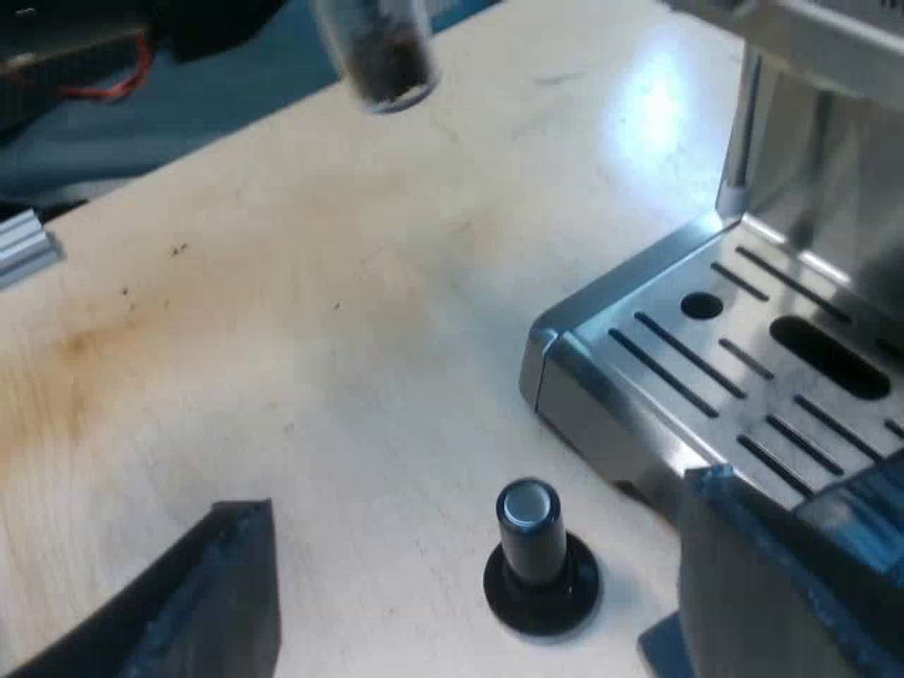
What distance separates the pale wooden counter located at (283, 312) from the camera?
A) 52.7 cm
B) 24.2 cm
A
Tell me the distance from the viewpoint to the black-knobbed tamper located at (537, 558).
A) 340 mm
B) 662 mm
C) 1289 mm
A
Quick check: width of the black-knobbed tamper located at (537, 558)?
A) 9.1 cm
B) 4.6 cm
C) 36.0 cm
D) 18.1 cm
B
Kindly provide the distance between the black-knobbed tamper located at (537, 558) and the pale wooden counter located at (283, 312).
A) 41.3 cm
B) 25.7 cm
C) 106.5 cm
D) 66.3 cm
B
